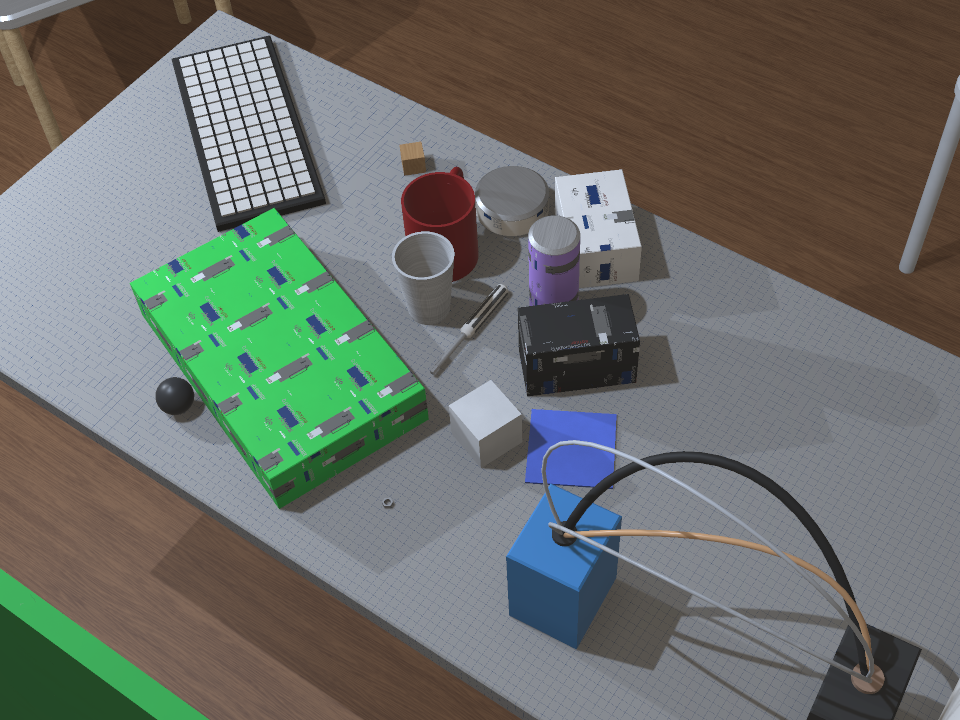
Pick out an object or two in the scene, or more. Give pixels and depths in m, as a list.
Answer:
- ball (174, 396): 1.397 m
- mug (444, 207): 1.529 m

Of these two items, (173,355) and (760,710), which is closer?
(760,710)

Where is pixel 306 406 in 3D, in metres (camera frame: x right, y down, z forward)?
(-0.174, 0.047, 1.356)

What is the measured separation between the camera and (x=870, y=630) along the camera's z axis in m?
1.125

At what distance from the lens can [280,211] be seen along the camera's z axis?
157.7 cm

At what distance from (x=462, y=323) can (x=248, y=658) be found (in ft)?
2.891

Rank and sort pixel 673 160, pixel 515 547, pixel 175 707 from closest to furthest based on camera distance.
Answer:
pixel 175 707
pixel 515 547
pixel 673 160

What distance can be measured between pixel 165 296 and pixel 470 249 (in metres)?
0.333

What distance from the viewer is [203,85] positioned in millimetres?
1695

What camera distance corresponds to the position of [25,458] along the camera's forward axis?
2.350 m

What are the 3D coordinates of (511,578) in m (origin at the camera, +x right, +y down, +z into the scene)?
(0.028, 0.195, 1.208)

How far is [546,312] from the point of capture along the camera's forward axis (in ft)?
4.562

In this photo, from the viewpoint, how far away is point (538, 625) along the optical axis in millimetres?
1257

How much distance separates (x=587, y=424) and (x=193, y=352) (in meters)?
0.414

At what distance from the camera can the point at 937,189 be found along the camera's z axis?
91.53 inches

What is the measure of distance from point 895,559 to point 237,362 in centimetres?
68.0

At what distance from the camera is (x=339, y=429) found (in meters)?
1.338

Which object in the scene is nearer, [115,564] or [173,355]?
[173,355]
